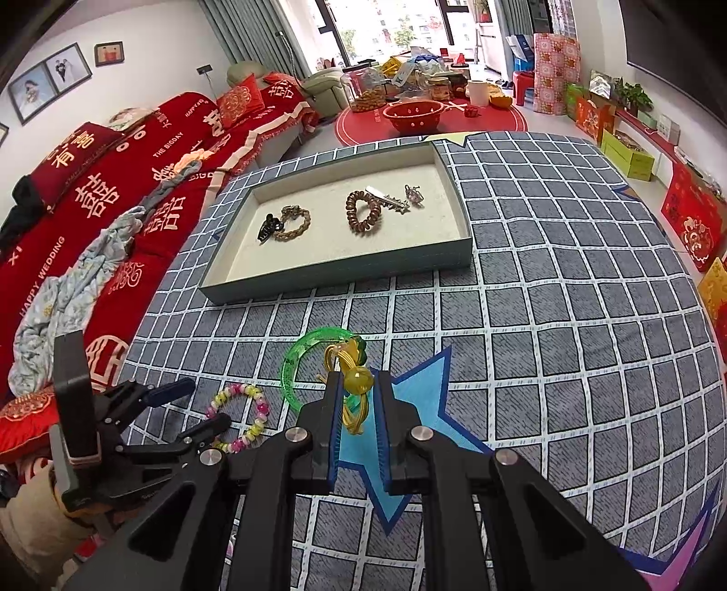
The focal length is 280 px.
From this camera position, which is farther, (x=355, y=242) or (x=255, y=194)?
(x=255, y=194)

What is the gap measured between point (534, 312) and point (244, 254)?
342mm

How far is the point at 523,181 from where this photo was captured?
11.26 inches

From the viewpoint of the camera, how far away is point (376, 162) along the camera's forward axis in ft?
1.182

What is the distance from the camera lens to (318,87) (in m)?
1.797

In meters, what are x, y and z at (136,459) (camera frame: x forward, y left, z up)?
(0.144, 0.171, -0.116)

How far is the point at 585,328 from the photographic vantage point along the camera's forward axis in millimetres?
172

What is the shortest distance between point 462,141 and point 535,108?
2307mm

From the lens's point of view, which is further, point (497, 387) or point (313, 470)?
point (497, 387)

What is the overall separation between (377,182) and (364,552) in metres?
0.402

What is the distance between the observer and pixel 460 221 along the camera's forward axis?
0.256 m

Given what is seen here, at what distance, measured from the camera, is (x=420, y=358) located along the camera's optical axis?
0.680 feet

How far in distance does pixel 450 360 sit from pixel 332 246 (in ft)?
0.578

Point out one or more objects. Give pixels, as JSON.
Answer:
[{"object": "gold bracelet", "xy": [349, 382]}]

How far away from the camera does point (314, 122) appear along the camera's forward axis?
2000mm

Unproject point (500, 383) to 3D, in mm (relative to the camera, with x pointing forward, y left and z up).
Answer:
(176, -103, -52)

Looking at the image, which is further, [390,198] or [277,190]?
[277,190]

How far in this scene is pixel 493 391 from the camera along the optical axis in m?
0.176
